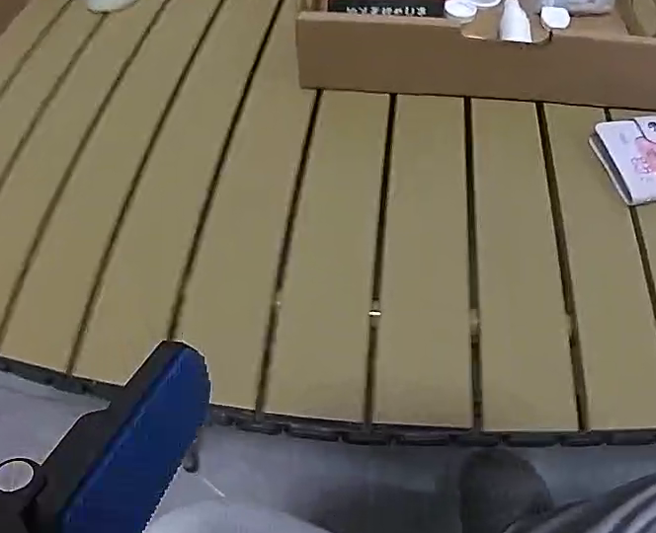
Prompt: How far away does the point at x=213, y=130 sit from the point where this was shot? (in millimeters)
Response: It's roughly 438 millimeters from the lens.

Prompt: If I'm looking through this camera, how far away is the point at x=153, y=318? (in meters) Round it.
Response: Looks like 0.35 meters.

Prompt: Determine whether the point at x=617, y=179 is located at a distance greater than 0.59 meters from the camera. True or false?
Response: False

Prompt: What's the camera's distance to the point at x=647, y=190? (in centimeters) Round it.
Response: Close to 38 centimeters.

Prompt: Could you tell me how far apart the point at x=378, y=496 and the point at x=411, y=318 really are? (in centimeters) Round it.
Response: About 48 centimeters.

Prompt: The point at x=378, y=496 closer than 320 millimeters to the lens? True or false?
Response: False

